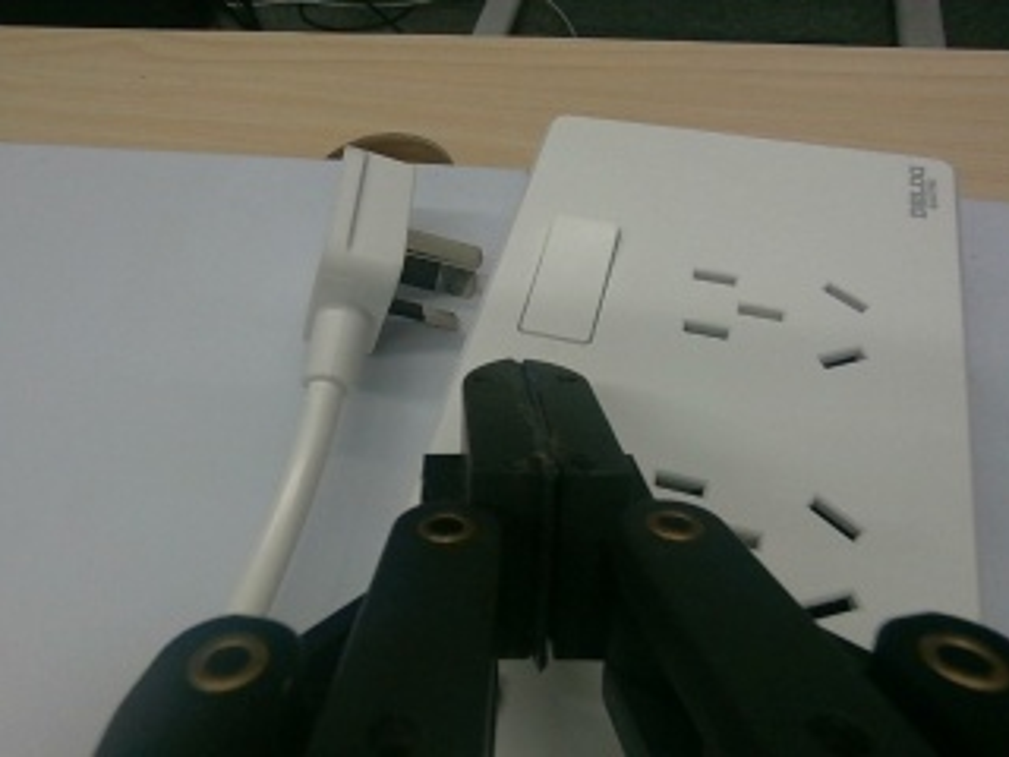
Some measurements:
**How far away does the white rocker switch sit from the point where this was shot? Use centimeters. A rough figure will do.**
13 centimetres.

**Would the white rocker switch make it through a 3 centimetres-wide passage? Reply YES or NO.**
YES.

